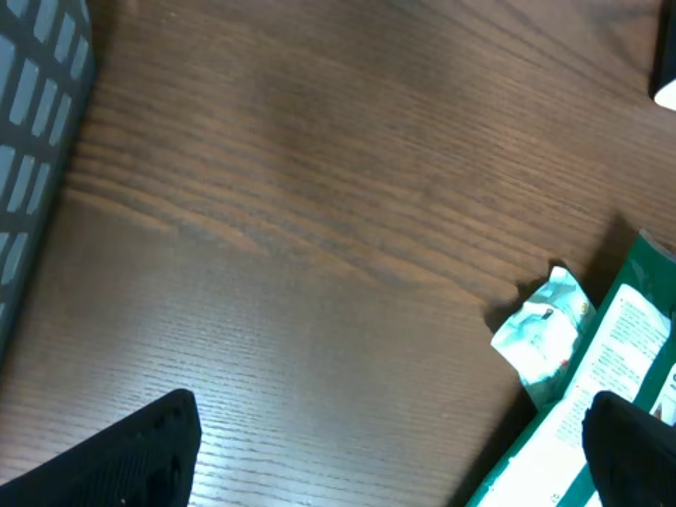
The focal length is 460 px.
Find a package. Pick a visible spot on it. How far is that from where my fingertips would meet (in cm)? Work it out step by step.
Where the fingertips would meet: pixel (380, 415), depth ≈ 9.5 cm
Package: pixel (535, 337), depth ≈ 32.1 cm
Ahead = object depth − fingertip depth = 32.1 − 9.5 = 22.6 cm
Right of the fingertips ≈ 10.7 cm
Down from the fingertips ≈ 2.5 cm
Straight-line distance = √(ahead² + right² + down²) = √(22.6² + 10.7² + 2.5²) = 25.1 cm
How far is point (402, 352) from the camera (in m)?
0.33
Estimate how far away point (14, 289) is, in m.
0.24
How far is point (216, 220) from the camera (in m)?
0.30
